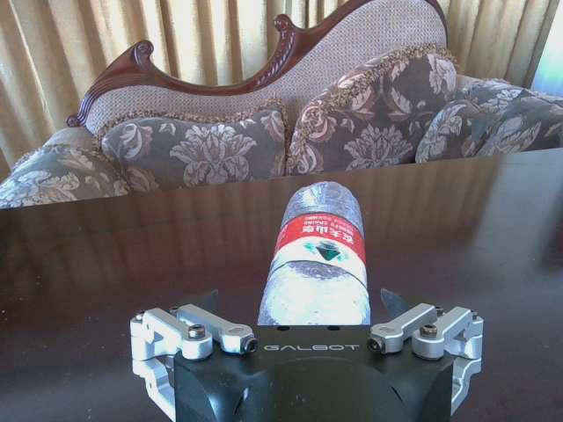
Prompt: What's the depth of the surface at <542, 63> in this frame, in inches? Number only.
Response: 77.7

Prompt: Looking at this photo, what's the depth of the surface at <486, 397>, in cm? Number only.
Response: 19.2

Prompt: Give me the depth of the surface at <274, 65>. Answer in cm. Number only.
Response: 150.3

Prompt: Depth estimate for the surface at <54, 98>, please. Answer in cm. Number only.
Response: 184.0

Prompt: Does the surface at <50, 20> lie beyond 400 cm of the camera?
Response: Nope

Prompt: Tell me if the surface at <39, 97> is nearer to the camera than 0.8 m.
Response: Nope

